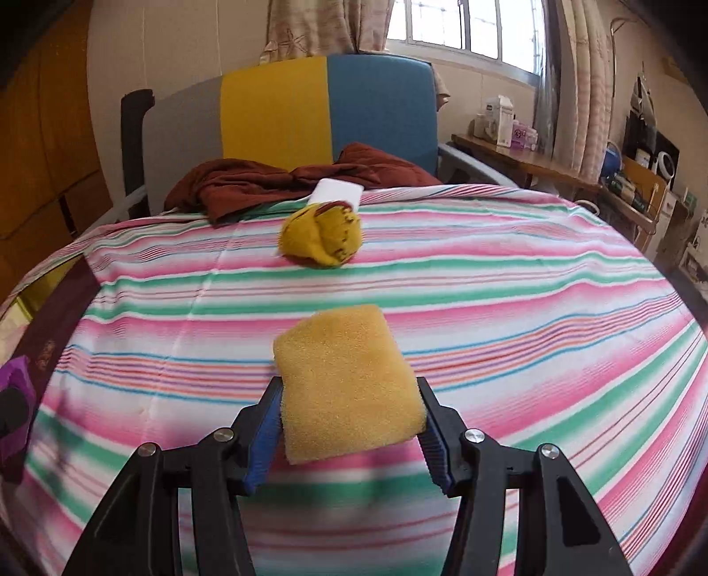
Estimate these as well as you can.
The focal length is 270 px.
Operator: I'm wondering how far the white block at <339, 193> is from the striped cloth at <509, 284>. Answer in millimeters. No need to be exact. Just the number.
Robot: 218
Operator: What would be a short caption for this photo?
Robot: Gripper holding a yellowish block over striped fabric
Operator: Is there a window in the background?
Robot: Yes, there is a window at the top of the photo.
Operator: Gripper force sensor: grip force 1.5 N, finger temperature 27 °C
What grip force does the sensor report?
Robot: 1.5 N
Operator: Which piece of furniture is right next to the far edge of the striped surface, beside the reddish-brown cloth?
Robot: Chair
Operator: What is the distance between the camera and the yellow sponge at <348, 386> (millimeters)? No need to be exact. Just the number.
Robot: 101
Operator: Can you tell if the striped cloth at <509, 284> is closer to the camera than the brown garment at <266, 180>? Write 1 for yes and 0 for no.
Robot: 1
